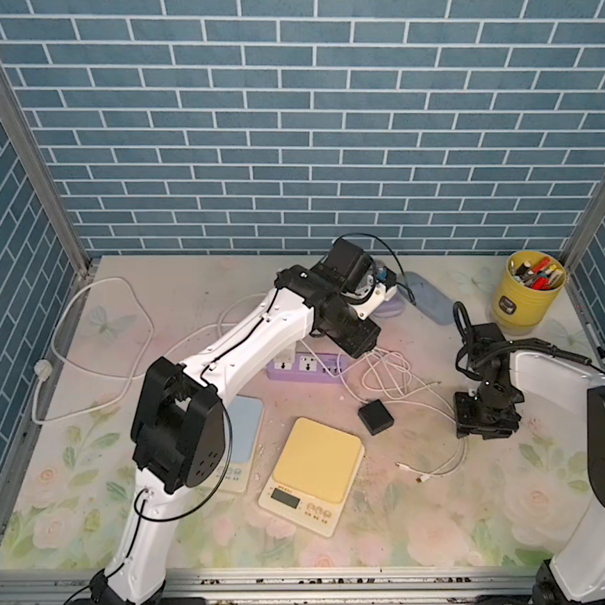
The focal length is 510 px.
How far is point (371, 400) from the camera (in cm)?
97.8
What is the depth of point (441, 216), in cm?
117.0
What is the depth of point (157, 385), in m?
0.545
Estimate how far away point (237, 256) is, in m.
1.279
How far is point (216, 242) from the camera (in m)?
1.226
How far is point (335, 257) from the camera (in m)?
0.731
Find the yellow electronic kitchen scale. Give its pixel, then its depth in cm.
(308, 487), 86.2 cm
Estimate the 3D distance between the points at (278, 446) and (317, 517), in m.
0.149
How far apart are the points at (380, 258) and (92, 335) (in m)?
0.682
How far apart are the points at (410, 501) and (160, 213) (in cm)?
80.1
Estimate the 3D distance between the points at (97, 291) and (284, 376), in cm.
50.4
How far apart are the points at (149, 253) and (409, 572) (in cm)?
90.7
